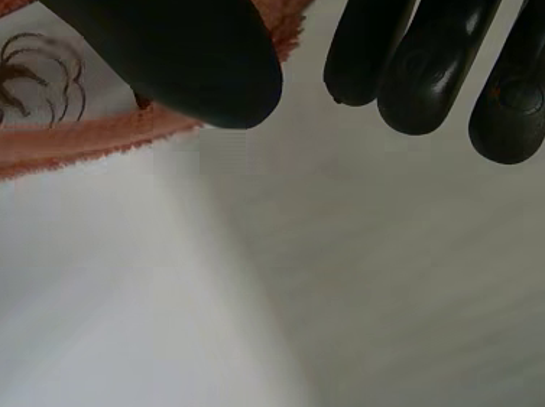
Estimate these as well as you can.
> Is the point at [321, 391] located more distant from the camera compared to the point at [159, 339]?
yes
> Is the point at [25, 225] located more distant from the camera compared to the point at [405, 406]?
no
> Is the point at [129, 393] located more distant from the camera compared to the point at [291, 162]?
no
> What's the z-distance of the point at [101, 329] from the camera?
17.3 in
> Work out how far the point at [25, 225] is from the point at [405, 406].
16.7 in
